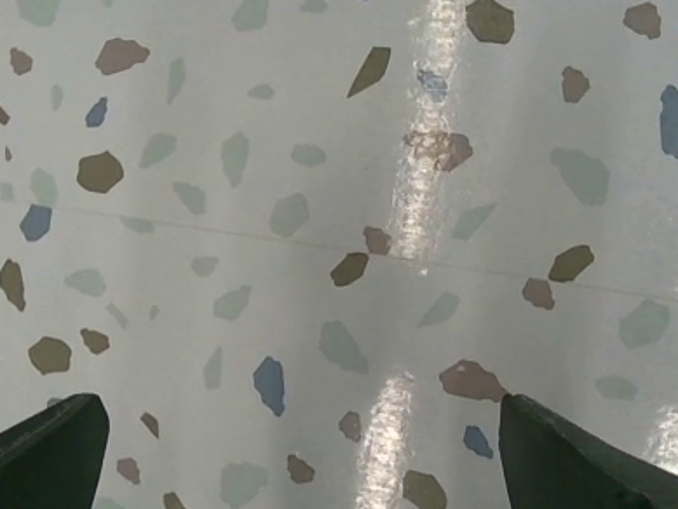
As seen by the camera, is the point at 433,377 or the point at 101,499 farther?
the point at 101,499

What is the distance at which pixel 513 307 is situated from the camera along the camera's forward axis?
0.668ft

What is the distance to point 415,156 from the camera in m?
0.210

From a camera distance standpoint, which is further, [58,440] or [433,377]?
[433,377]

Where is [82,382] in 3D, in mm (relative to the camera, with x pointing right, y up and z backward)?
(-94, -47, -247)

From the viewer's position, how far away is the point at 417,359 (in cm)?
21.2

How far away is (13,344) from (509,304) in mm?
183

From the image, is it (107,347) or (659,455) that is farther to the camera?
(107,347)

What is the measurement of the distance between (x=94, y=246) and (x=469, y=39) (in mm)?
145

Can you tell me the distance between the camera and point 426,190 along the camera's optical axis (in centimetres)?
21.0

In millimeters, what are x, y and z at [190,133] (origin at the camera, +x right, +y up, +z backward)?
(-50, 40, -231)

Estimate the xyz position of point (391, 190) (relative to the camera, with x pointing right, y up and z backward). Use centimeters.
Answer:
(1.6, 1.9, -21.3)

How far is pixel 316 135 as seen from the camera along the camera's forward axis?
21.9 cm

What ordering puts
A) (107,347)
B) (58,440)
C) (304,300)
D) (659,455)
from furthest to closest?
(107,347)
(304,300)
(659,455)
(58,440)

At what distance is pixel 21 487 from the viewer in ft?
0.344

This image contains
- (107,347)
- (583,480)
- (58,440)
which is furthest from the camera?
(107,347)

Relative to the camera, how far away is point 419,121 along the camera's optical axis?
0.210 m

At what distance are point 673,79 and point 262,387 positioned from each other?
155 mm

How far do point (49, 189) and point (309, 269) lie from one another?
0.103 meters

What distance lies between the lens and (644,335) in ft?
0.635

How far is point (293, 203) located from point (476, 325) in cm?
7.0

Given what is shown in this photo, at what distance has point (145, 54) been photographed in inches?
9.24

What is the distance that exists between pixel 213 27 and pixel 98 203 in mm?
73
